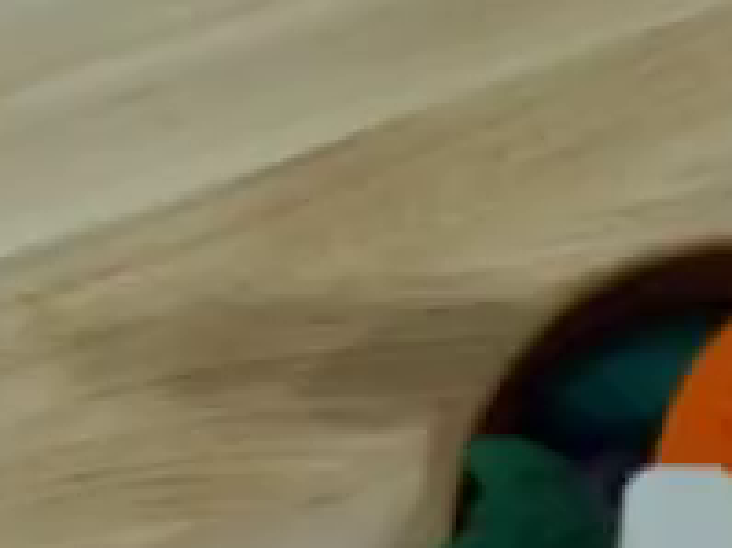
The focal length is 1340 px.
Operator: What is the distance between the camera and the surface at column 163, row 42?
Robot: 0.416m.
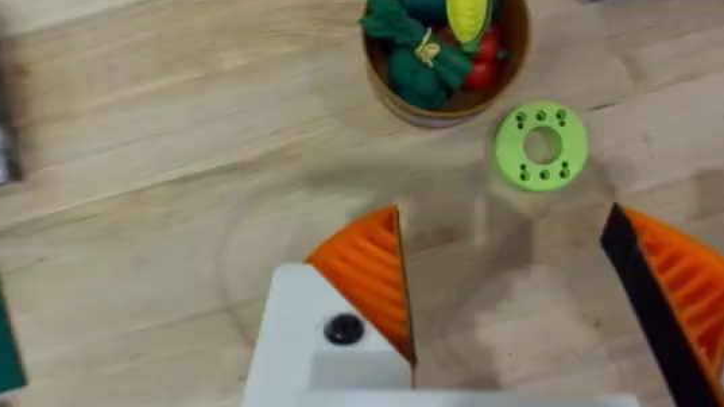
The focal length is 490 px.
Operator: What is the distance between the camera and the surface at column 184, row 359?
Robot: 0.492m.
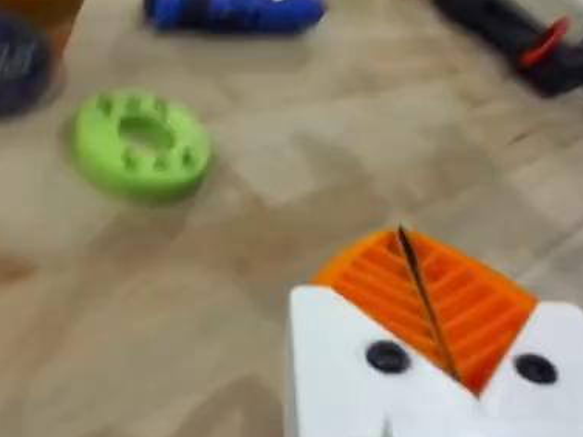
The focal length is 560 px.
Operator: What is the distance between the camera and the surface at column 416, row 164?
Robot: 0.539m.
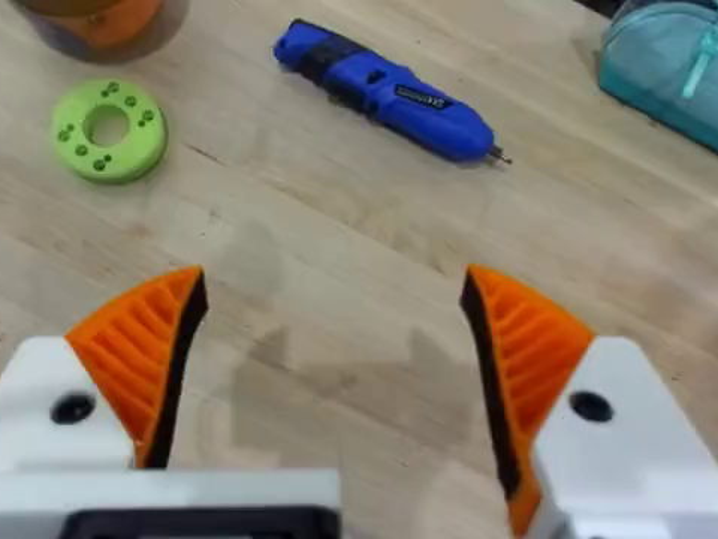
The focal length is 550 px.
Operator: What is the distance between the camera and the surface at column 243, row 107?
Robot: 0.490m.
